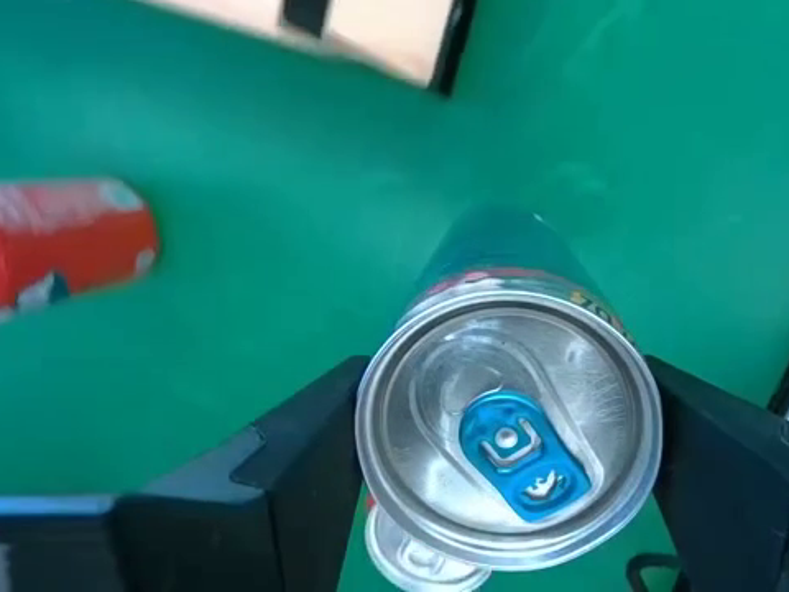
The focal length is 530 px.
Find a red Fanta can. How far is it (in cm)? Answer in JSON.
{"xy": [43, 240], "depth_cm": 25.0}
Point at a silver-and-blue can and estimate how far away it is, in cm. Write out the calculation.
Pixel: (510, 420)
Endpoints: (374, 493), (617, 319)
Apparent size = √((617 - 374)² + (493 - 319)²) = 299 px
Actual size ≈ 5.1 cm
Distance = focal length × actual size / apparent size = 530 × 5.1 / 299 = 9.0 cm
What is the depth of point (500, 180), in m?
0.294
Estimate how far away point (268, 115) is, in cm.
30.7
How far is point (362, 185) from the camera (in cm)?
30.8
